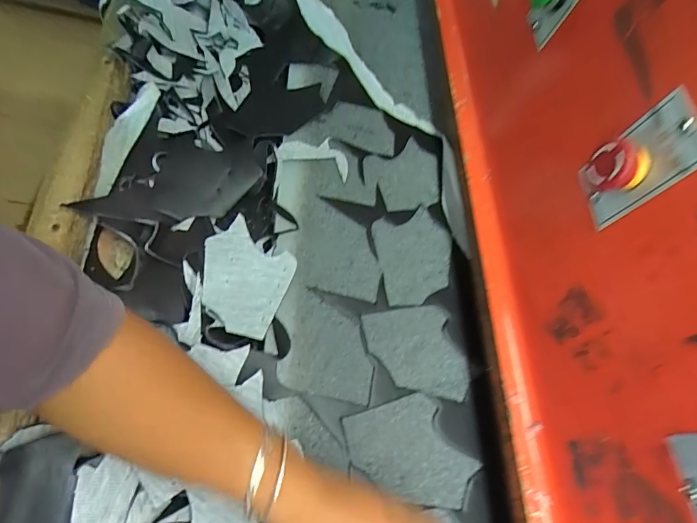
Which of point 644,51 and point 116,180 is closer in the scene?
point 644,51

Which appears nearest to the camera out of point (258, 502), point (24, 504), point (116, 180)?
point (258, 502)

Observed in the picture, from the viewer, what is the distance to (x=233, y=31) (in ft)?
1.86

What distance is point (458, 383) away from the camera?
44.8 cm

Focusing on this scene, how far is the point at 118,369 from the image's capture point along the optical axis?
28.6 centimetres

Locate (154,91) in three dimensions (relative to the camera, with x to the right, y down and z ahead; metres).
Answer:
(-0.224, -0.196, 0.472)

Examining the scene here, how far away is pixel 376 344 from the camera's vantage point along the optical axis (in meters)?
0.44

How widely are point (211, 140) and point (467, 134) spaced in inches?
12.47

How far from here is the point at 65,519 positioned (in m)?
0.32

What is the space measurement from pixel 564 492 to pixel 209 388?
0.30 meters

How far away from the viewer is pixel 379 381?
429mm

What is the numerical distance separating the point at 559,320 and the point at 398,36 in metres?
0.53

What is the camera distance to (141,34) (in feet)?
1.55

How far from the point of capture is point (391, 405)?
1.378ft

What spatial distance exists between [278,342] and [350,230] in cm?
16.5

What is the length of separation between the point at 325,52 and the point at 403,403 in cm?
49.5

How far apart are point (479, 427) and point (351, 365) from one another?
150mm

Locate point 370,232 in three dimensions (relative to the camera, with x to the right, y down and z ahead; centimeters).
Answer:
(2.7, -3.6, 50.2)

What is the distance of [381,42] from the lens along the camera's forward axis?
2.167 ft

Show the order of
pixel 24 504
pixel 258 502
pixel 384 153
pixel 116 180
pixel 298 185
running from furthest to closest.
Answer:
1. pixel 384 153
2. pixel 298 185
3. pixel 116 180
4. pixel 24 504
5. pixel 258 502

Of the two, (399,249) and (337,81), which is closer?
(399,249)

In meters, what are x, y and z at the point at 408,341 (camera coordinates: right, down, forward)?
(0.067, 0.089, 0.455)

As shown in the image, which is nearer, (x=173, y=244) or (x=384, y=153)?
(x=173, y=244)
